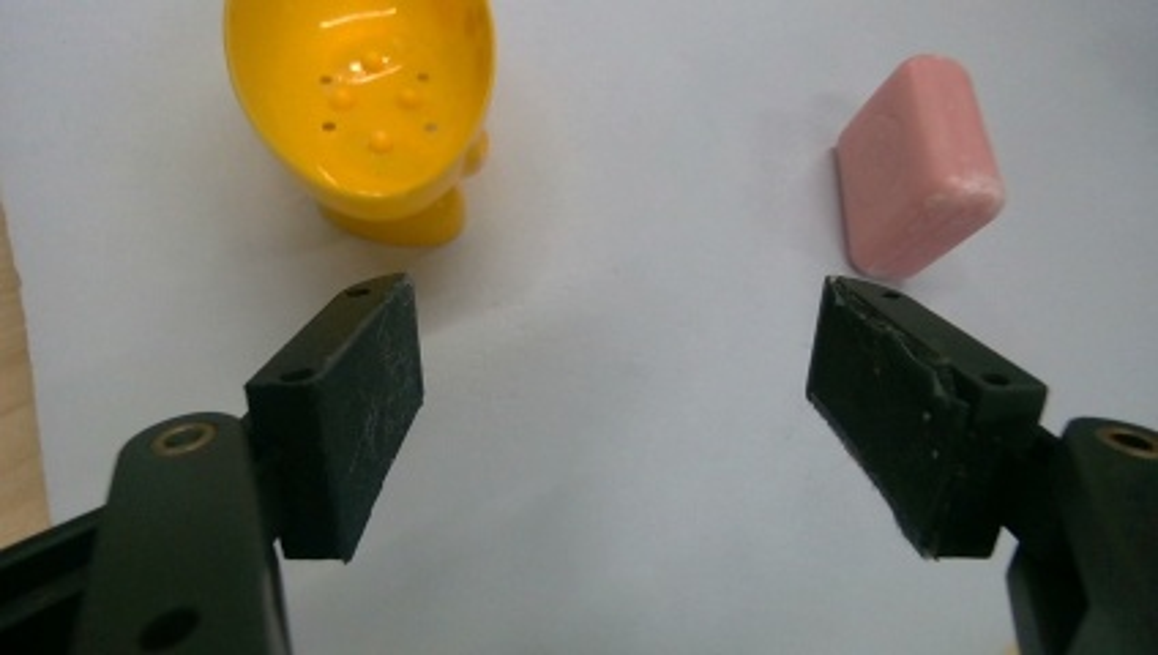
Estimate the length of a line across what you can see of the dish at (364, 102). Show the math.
Physical size ≈ 6.0 cm
Edge pixels: (252, 122), (482, 122)
Apparent size = 482 - 252 = 230 px
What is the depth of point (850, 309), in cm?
9.6
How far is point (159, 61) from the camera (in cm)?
21.4
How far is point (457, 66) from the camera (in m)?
0.187
